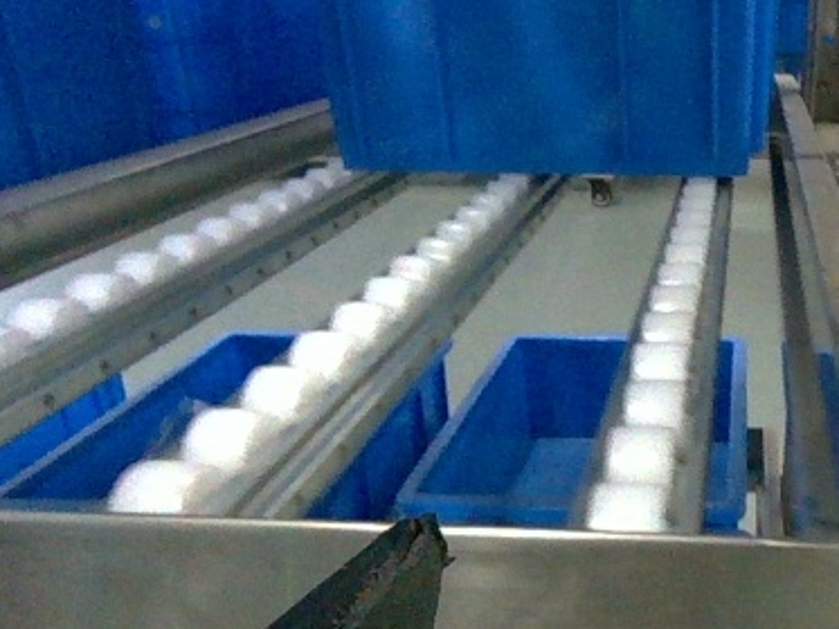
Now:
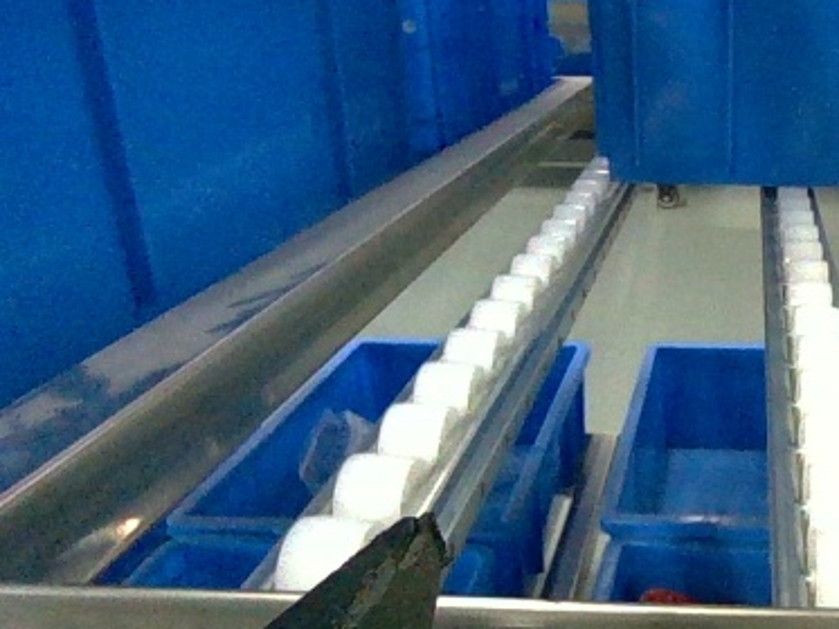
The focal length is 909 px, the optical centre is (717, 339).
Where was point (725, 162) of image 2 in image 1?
[444, 150]
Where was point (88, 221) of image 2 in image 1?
out of view
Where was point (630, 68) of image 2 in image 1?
[345, 61]
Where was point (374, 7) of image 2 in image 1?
[85, 2]
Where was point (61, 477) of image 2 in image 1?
out of view
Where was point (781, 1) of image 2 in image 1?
out of view
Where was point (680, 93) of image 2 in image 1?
[395, 83]
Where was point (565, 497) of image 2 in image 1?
hidden
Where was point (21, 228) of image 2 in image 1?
out of view
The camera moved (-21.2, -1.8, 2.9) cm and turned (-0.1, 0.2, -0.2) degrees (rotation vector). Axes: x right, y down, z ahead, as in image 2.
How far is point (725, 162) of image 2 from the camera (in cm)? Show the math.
Same point in image 1: (444, 150)
Lens distortion: small
Corrected for the turn = (444, 150) rotated by (0.1, -0.2, 0.2) degrees = (441, 147)
Parallax in x = 441 - 725 = -284 px
Pixels from centre = 441 - 717 = -276 px
Depth = (focal length * move right - pixels from centre * move ahead) / parallax = (909 * (-21.2) - (-276) * 2.9) / (-284) = (-19270.8 - (-800.4)) / (-284) = -18470.4 / (-284) = 65.0 cm
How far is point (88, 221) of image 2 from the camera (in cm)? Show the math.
Same point in image 1: out of view, so can't triangulate
Estimated depth ≈ 33.5 cm
